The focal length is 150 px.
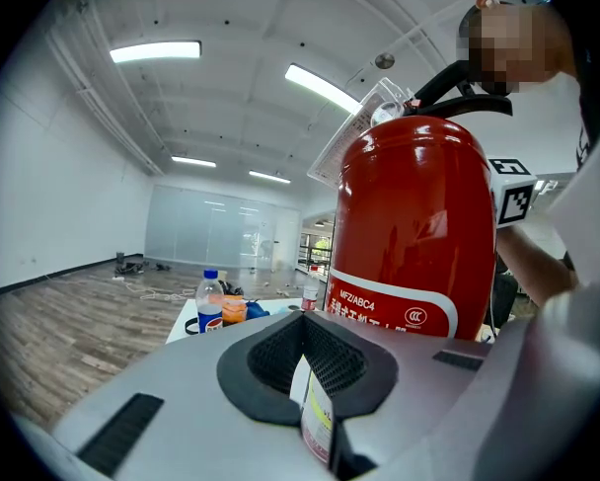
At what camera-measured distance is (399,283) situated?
63mm

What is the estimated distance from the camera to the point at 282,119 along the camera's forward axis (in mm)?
2763

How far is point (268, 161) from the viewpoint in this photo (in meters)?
4.490

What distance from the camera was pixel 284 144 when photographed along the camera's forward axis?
369.5cm

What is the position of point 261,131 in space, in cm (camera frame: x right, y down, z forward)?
(-99.8, -275.7, 322.5)

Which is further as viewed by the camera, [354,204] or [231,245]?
[231,245]

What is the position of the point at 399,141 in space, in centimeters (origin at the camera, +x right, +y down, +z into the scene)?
(5.7, -5.7, 6.7)

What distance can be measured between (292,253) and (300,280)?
1638 mm

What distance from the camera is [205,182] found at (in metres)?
4.295

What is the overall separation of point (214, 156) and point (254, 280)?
13.496 feet

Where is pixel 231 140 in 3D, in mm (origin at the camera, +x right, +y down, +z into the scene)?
(-1966, -2842, 3568)

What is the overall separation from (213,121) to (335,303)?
4.514m

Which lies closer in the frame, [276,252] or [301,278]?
[301,278]

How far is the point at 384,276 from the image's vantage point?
6.9 centimetres

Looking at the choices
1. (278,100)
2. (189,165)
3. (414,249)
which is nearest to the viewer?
(414,249)

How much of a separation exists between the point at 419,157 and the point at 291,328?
0.127 meters

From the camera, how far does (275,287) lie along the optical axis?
132.44 inches

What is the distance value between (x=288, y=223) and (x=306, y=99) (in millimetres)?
4007

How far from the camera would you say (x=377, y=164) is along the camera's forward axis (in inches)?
3.04

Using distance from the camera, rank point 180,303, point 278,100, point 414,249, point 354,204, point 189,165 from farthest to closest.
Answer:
1. point 189,165
2. point 278,100
3. point 180,303
4. point 354,204
5. point 414,249

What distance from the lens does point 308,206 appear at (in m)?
5.605

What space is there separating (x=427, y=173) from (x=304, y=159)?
4.929 m
